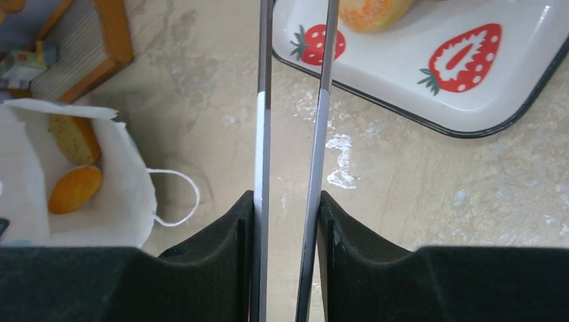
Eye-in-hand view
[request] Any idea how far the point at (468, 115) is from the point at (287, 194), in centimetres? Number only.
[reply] 20.4
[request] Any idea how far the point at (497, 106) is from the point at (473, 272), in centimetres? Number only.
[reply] 25.2
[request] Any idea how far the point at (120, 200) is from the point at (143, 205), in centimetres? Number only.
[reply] 6.6
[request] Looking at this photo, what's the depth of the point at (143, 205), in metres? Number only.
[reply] 0.446
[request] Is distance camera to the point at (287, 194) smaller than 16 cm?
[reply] No
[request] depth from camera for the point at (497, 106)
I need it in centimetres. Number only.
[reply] 22.9
